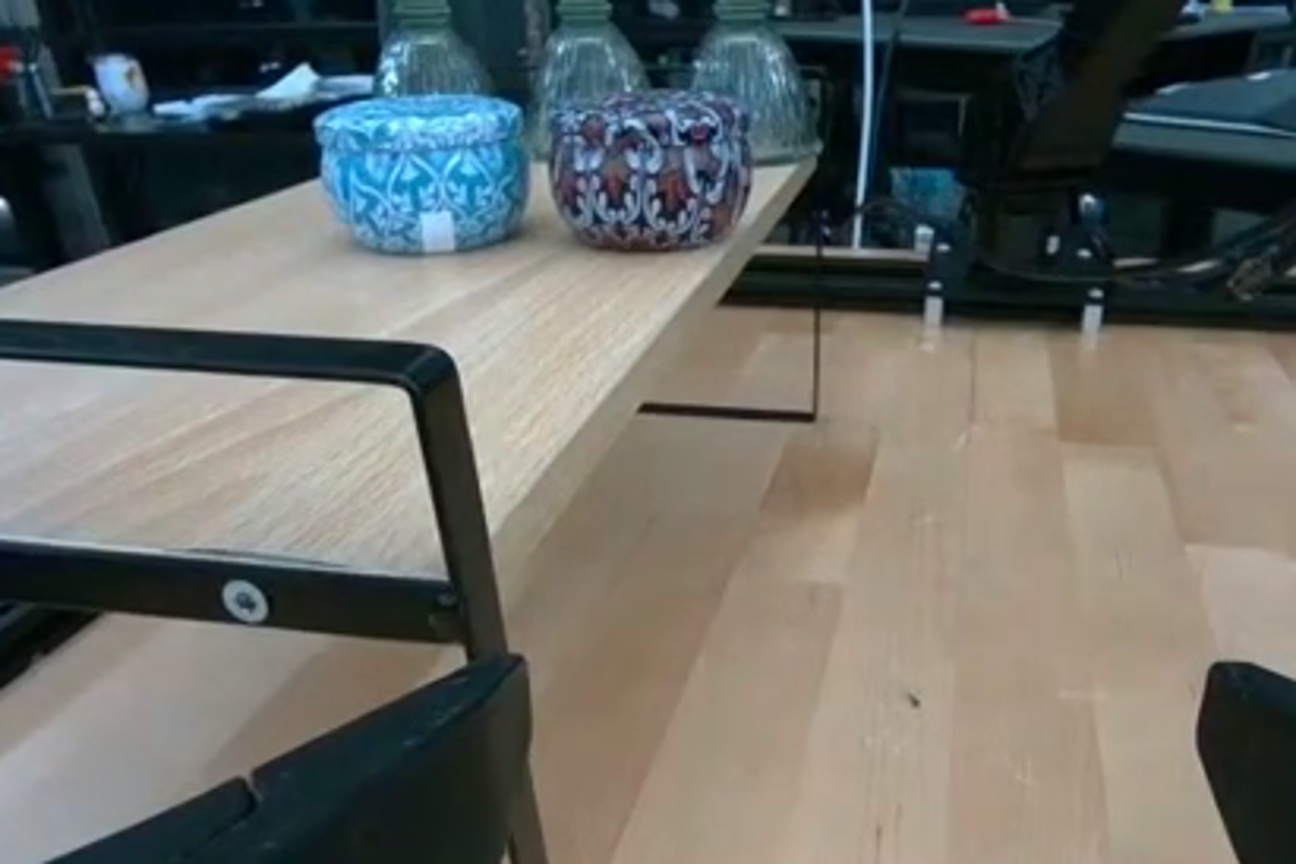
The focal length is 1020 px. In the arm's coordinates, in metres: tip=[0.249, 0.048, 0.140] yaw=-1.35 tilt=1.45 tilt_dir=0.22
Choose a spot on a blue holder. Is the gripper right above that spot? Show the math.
Blue holder: pixel (420, 171)
Spot straight below the gripper: below the image
Offset right in the image: about -0.119 m
Offset up in the image: about 0.249 m
Image right, in the arm's axes = (cos(yaw), sin(yaw)) = (cos(-1.35), sin(-1.35)) = (0.219, -0.976)
Image up, in the arm's axes = (-sin(yaw), cos(yaw)) = (0.976, 0.219)
Move = offset right * image right + offset up * image up = -0.119 * (0.219, -0.976) + 0.249 * (0.976, 0.219) = (0.217, 0.171) m
New position = tip + move = (0.249, 0.048) + (0.217, 0.171) = (0.466, 0.219) m
Distance to move = sqrt(0.217^2 + 0.171^2) = 0.276 m
Lined up (within 0.02 m)? 0.276 >= 0.02, so no
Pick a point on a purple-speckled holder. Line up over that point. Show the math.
Purple-speckled holder: pixel (648, 165)
Spot straight below the gripper: below the image
Offset right in the image: about -0.047 m
Offset up in the image: about 0.243 m
Image right, in the arm's axes = (cos(yaw), sin(yaw)) = (cos(-1.35), sin(-1.35)) = (0.219, -0.976)
Image up, in the arm's axes = (-sin(yaw), cos(yaw)) = (0.976, 0.219)
Move = offset right * image right + offset up * image up = -0.047 * (0.219, -0.976) + 0.243 * (0.976, 0.219) = (0.227, 0.099) m
New position = tip + move = (0.249, 0.048) + (0.227, 0.099) = (0.476, 0.147) m
Distance to move = sqrt(0.227^2 + 0.099^2) = 0.248 m
Lined up before the move (within 0.02 m)? 0.248 >= 0.02, so no
